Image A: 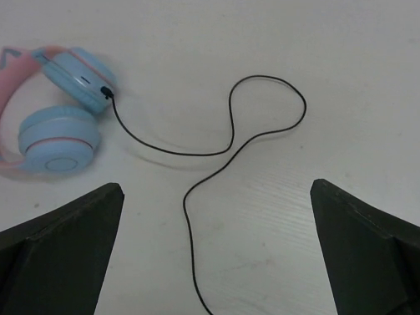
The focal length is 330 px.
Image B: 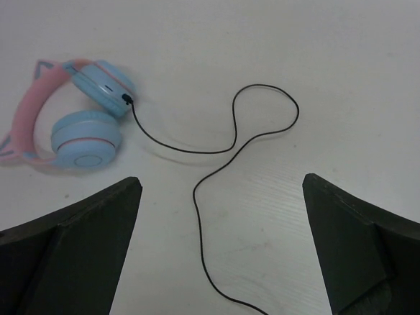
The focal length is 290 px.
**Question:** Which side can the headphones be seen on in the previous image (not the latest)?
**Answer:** left

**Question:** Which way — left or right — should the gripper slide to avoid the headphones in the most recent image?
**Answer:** right

